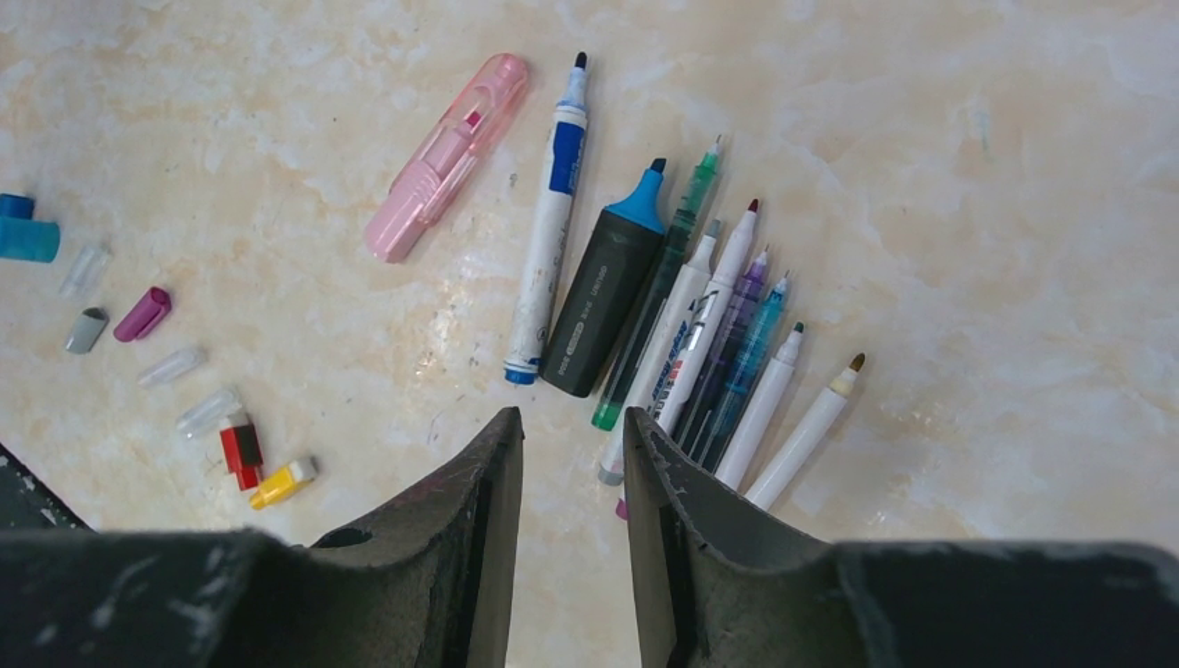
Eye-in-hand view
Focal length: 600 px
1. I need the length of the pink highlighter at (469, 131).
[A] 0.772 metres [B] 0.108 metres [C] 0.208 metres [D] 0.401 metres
[B]
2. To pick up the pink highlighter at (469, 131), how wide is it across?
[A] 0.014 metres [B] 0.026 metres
[B]
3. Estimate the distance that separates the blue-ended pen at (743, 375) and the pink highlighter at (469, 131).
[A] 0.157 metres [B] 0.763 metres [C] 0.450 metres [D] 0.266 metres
[A]
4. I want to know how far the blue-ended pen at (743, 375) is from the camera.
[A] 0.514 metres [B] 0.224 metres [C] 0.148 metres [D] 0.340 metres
[B]
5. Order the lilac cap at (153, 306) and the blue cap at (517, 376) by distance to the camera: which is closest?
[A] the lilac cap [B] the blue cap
[B]
